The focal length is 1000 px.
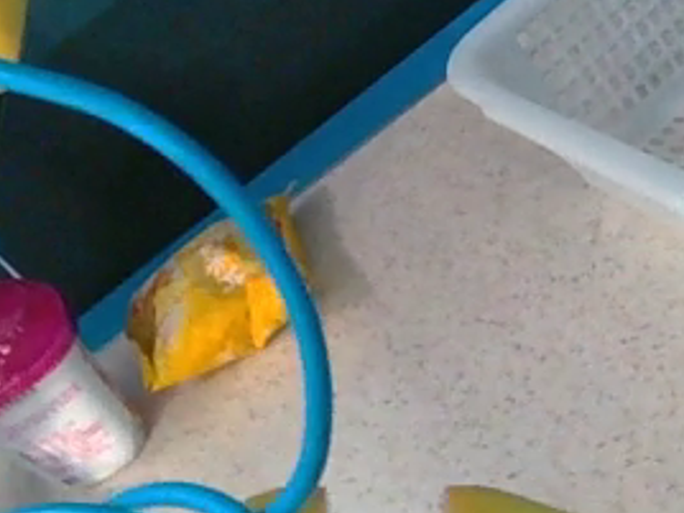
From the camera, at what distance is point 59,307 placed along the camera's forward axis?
55.7 centimetres

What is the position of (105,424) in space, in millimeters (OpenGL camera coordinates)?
(-133, -94, -578)

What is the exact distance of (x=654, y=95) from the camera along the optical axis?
0.550 meters

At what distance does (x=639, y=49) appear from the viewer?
1.778 feet

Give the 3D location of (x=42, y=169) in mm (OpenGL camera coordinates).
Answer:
(-212, 62, -710)

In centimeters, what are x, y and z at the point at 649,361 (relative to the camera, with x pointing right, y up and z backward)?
(13.9, -4.7, -45.2)

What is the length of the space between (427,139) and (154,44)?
8.09 inches

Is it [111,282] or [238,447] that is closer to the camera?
[238,447]

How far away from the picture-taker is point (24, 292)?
1.859 feet

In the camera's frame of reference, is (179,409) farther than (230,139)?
No

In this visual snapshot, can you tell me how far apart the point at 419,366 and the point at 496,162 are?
152 mm

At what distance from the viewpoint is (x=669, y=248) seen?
491 mm

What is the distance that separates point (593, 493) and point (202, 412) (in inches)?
9.93

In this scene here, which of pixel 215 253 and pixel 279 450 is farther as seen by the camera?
pixel 215 253

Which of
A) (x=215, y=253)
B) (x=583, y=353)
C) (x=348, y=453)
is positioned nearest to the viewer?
(x=583, y=353)

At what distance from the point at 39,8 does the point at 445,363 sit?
0.366 metres

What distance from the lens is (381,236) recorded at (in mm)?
622

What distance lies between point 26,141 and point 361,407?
0.325 m

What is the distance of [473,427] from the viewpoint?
0.481 m

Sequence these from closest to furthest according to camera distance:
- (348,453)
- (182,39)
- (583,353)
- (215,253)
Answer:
(583,353), (348,453), (215,253), (182,39)

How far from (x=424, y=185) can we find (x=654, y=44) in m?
0.167

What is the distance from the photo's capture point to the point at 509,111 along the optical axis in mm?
453

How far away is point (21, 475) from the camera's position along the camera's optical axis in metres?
0.642
